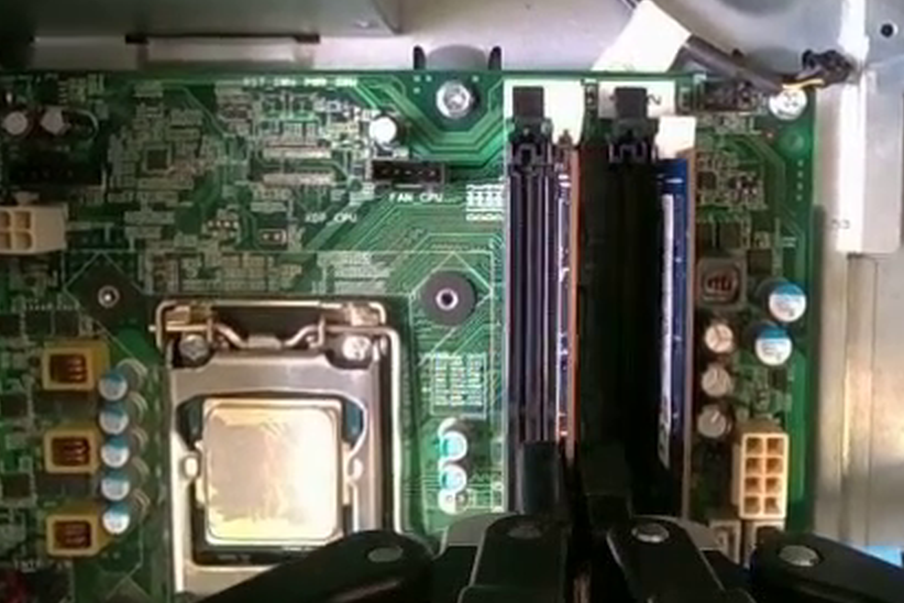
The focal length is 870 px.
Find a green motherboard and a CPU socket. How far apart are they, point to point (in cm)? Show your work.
Green motherboard: pixel (146, 333), depth ≈ 19.1 cm
CPU socket: pixel (284, 388), depth ≈ 18.8 cm
Difference across the image ≈ 3.3 cm
Depth difference = 19.1 − 18.8 = 0.3 cm
Distance = √(difference across the image² + depth difference²) = √(3.3² + 0.3²) = 3.3 cm
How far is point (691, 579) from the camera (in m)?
0.10
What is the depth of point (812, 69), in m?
0.19
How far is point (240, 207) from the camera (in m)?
0.19
